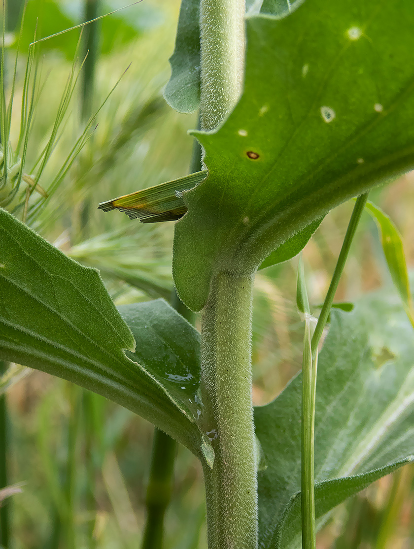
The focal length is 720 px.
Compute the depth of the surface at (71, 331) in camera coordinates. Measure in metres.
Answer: 0.149 metres
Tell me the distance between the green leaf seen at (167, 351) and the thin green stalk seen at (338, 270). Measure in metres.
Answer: 0.044 metres
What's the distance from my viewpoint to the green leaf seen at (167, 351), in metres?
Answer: 0.167 metres
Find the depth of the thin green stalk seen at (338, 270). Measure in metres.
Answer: 0.154 metres
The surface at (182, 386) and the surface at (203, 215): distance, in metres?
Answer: 0.041 metres
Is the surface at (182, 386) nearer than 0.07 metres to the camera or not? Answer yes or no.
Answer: no
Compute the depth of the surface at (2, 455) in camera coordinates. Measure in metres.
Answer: 0.249 metres
